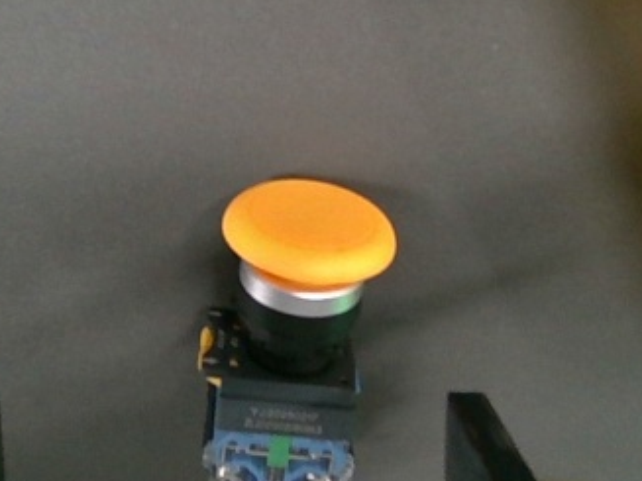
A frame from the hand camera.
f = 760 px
(1) What's the straight distance from the surface at (525, 317) over to the surface at (277, 476)?
Solution: 0.078 metres.
(2) In the actual world, the surface at (438, 301) is how far from the surface at (438, 374)?
Solution: 0.023 metres.
(3) Quick check: how far is the surface at (372, 313) from the surface at (20, 311)?
Solution: 0.093 metres.
(4) How far from the camera would you say the surface at (372, 313) is?
Solution: 0.209 metres.
(5) What's the z-distance of the surface at (533, 38) from the camera?
Solution: 0.177 metres.
(6) What's the camera's distance to the surface at (438, 301)?
Solution: 0.209 metres.
(7) distance from camera to the surface at (20, 311)?
Solution: 0.197 metres.
(8) Quick one: depth of the surface at (525, 317)?
Solution: 0.213 metres.
